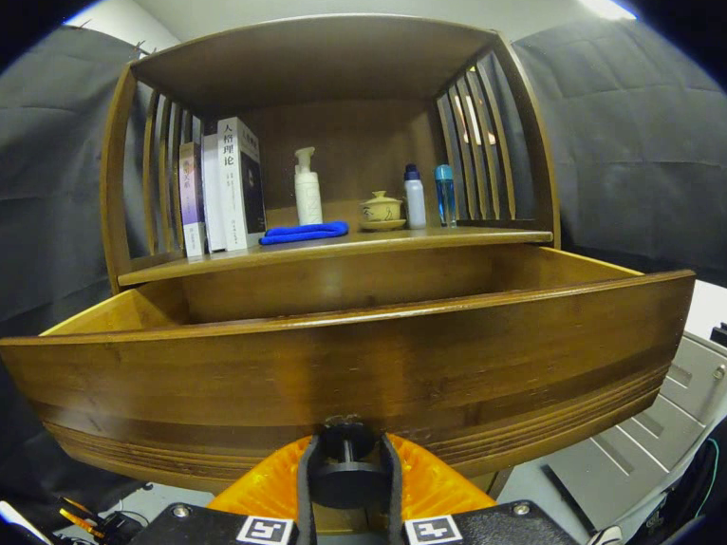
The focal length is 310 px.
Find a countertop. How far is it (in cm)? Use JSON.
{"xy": [475, 235], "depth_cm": 31.1}
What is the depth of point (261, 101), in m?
0.494
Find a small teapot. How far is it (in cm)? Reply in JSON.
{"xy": [382, 210], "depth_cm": 51.8}
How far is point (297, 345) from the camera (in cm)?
13.5
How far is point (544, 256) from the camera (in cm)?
31.2
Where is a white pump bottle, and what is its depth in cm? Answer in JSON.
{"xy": [307, 188], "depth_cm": 51.1}
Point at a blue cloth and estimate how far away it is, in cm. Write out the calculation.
Position in the image: (304, 233)
Edges: (260, 237), (348, 228)
Size in the image = sqrt((348 - 260)^2 + (237 - 228)^2) = 88 px
Physical size ≈ 14.8 cm
Distance from the camera = focal length * physical size / size in the image = 310 * 14.8 / 88 = 52.1 cm
